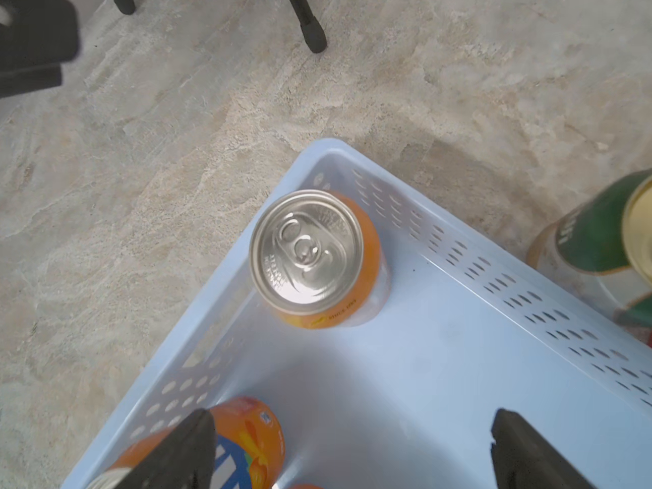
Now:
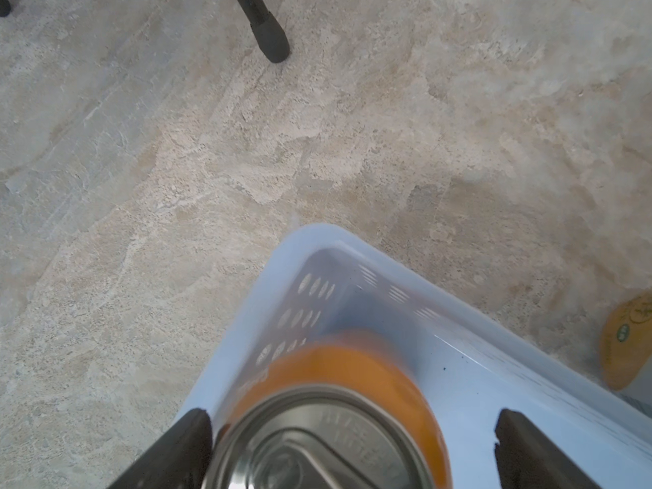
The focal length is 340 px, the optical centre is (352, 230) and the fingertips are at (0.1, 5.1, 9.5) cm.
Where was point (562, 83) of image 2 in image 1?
[524, 76]
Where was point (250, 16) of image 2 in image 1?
[300, 19]
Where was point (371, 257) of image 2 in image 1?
[360, 161]
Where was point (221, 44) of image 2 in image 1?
[278, 38]
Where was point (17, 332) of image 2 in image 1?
[124, 227]
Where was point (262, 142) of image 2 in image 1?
[301, 109]
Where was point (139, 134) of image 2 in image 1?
[216, 99]
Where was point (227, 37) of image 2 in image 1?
[283, 34]
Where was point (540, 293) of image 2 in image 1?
[490, 224]
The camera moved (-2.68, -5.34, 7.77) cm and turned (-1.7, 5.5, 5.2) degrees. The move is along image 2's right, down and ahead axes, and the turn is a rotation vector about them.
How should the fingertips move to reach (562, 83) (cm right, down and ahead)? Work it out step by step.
Same point in image 1: (524, 76)
Lens distortion: small
With the camera's turn undone = (524, 76) rotated by (1.7, -5.5, -5.2) degrees = (472, 57)
Parallax in x = 472 - 562 = -90 px
Pixels from centre = 472 - 352 = 120 px
Depth = (focal length × move right - pixels from centre × move ahead) / parallax = (340 × (-2.68) - 120 × 7.77) / (-90) = (-911.2 - 932.4) / (-90) = -1843.6 / (-90) = 20.5 cm
Right of the camera ≈ 12.8 cm
Down from the camera ≈ -8.3 cm
Offset = (right, down, depth) - fingertips = (12.8, -8.3, 20.5) - (0.1, 5.1, 9.5) = (12.7, -13.4, 11.0) cm
Would the fingertips close on that exact spot? no
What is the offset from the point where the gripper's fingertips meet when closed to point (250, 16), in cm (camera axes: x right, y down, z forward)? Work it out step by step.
Same point in image 1: (300, 19)
Lens distortion: small
With the camera's turn undone = (300, 19) rotated by (1.7, -5.5, -5.2) degrees = (244, 7)
Parallax in y = 7 - 16 = -9 px, too small to triangulate
Estimated depth ≈ 21.2 cm
Right of the camera ≈ -6.3 cm
Down from the camera ≈ -12.5 cm
Offset = (right, down, depth) - fingertips = (-6.3, -12.5, 21.2) - (0.1, 5.1, 9.5) = (-6.4, -17.6, 11.7) cm
Would the fingertips close on that exact spot? no
